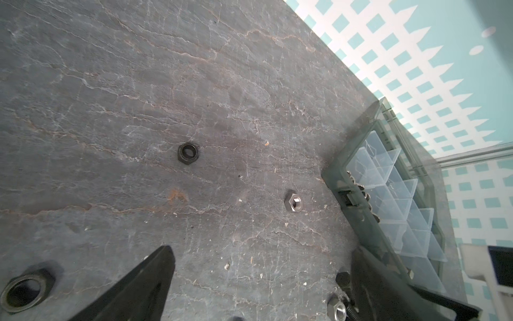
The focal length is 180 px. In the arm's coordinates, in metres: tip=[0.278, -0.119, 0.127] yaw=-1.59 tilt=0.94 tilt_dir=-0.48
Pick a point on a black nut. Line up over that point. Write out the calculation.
Black nut: pixel (187, 149)
Spot straight below the gripper: (199, 241)
Offset right in the picture ≈ -0.024 m
Offset up in the picture ≈ 0.091 m
Picture right, in the arm's axes = (cos(yaw), sin(yaw)) = (cos(-1.59), sin(-1.59)) = (-0.019, -1.000)
Picture up, in the arm's axes = (-sin(yaw), cos(yaw)) = (1.000, -0.019)
Move = offset right * picture right + offset up * picture up = -0.024 * (-0.019, -1.000) + 0.091 * (1.000, -0.019) = (0.091, 0.022) m
Goal = tip + move = (0.278, -0.119) + (0.091, 0.022) = (0.369, -0.097) m
Distance to move = sqrt(0.091^2 + 0.022^2) = 0.094 m
Lined up before the move (within 0.02 m)? 0.094 >= 0.02, so no
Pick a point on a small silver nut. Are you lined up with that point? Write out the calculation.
Small silver nut: pixel (335, 303)
Spot straight below the gripper: (199, 241)
Offset right in the picture ≈ 0.190 m
Offset up in the picture ≈ -0.081 m
Picture right, in the arm's axes = (cos(yaw), sin(yaw)) = (cos(-1.59), sin(-1.59)) = (-0.019, -1.000)
Picture up, in the arm's axes = (-sin(yaw), cos(yaw)) = (1.000, -0.019)
Move = offset right * picture right + offset up * picture up = 0.190 * (-0.019, -1.000) + (-0.081) * (1.000, -0.019) = (-0.085, -0.188) m
Goal = tip + move = (0.278, -0.119) + (-0.085, -0.188) = (0.193, -0.307) m
Distance to move = sqrt((-0.085)^2 + (-0.188)^2) = 0.206 m
Lined up (within 0.02 m)? 0.206 >= 0.02, so no
